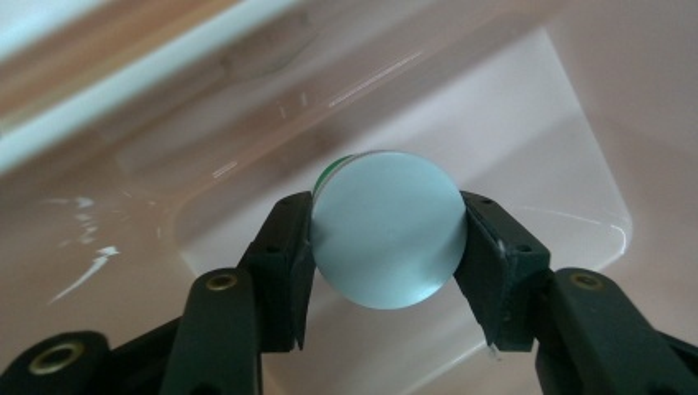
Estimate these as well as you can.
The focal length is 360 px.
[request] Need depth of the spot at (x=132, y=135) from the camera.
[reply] ~15.2 cm.
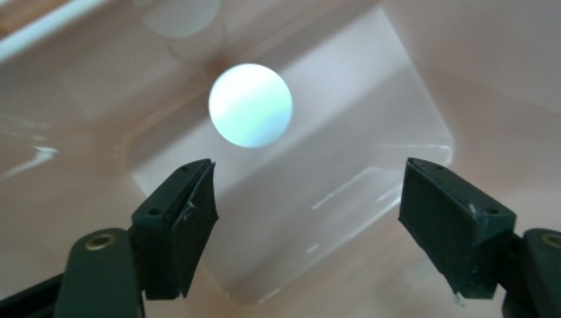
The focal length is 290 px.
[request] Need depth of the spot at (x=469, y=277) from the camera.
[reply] ~6.9 cm.
